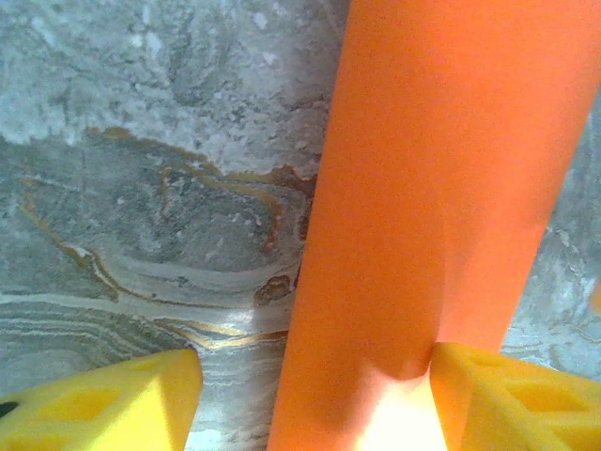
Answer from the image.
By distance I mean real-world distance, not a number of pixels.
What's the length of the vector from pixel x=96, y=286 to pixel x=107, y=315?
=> 7 millimeters
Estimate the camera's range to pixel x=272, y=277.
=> 91 millimeters
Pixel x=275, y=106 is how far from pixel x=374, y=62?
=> 22 millimeters
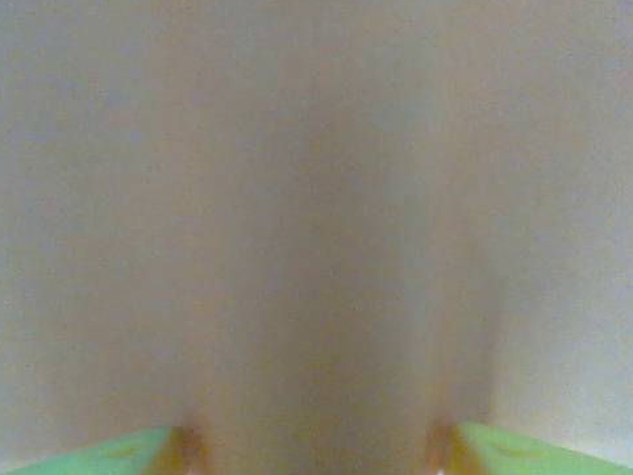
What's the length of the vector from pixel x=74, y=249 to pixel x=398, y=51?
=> 59 millimeters
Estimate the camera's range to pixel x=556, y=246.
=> 84 millimeters
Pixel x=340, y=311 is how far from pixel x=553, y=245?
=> 36 millimeters
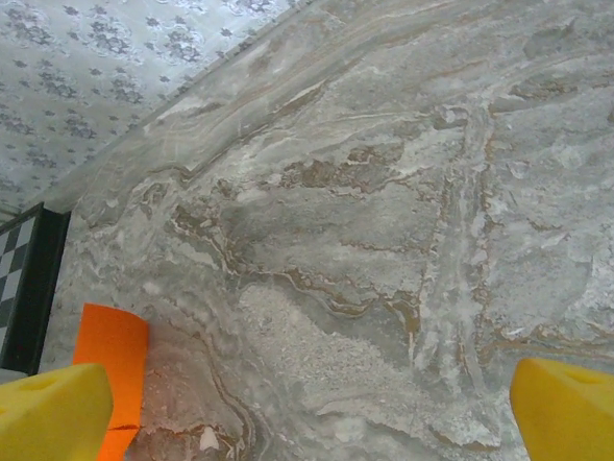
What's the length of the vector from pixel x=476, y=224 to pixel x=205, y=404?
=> 264 millimeters
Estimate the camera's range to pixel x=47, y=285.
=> 568 millimeters
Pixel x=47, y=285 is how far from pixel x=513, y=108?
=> 605 millimeters
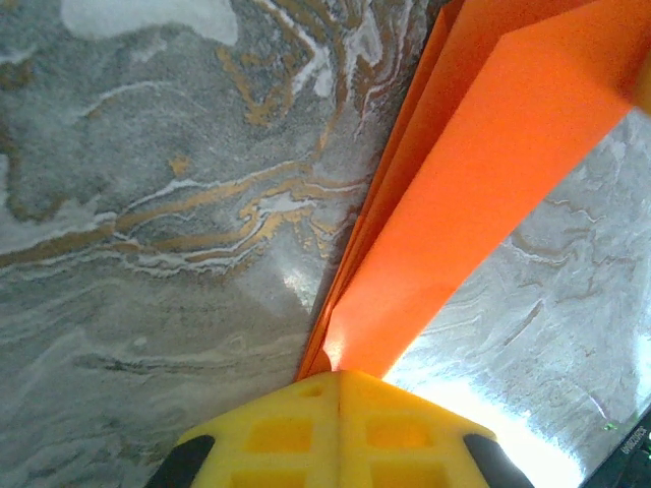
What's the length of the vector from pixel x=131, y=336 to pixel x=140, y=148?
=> 29 millimeters
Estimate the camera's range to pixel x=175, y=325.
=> 66 millimeters
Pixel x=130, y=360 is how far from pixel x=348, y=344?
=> 44 millimeters
